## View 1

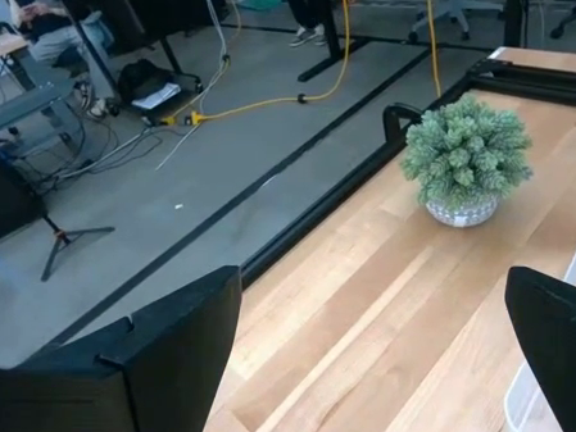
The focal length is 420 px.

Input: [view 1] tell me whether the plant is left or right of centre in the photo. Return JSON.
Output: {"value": "right"}
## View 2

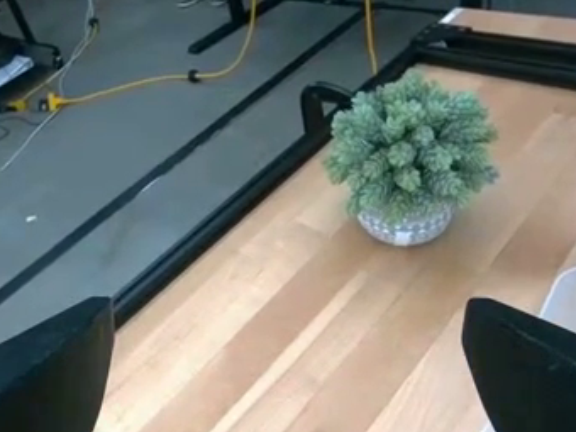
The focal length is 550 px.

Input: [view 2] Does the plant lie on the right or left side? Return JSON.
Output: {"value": "right"}
